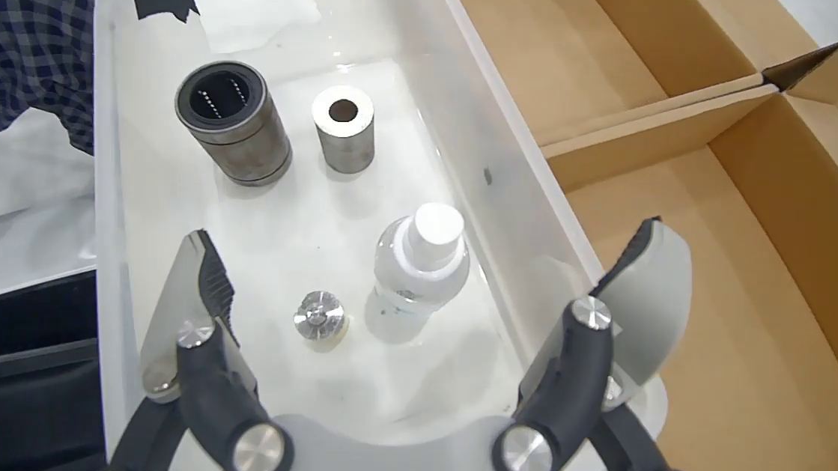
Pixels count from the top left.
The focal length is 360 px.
**Question:** How broad is the cylinder at 223,102? Roughly is fine.
**Answer:** 49mm

**Question:** What's the depth to the cylinder at 223,102? Roughly is fine.
**Answer:** 229mm

**Question:** Sanity check: how long is the cylinder at 223,102 really? Roughly is fine.
**Answer:** 82mm

